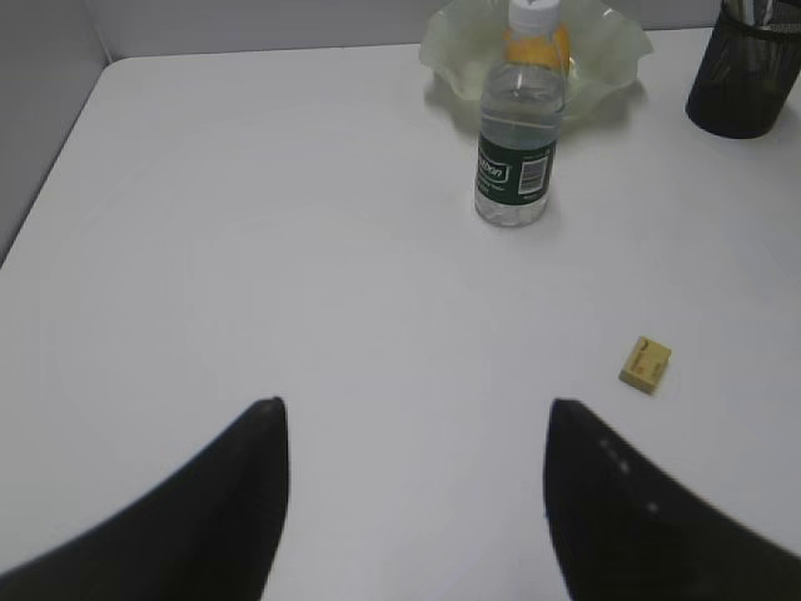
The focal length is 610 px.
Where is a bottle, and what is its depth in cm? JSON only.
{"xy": [516, 143], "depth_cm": 43.3}
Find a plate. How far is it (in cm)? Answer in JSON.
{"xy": [613, 51], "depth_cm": 60.7}
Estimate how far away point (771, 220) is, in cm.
49.0
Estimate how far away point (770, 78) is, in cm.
51.5
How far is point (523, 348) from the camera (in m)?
0.414
